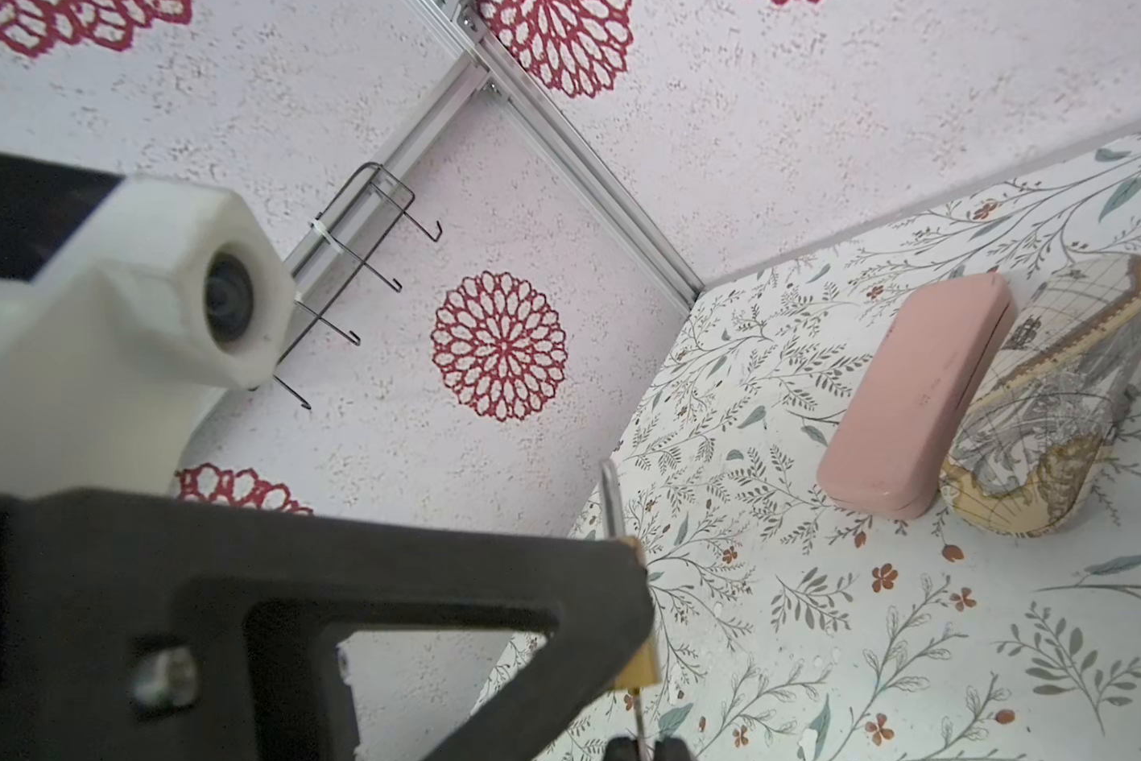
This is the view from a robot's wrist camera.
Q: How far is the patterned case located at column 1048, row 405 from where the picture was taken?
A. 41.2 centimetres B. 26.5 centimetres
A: B. 26.5 centimetres
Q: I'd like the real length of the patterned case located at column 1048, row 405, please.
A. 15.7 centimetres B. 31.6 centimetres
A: A. 15.7 centimetres
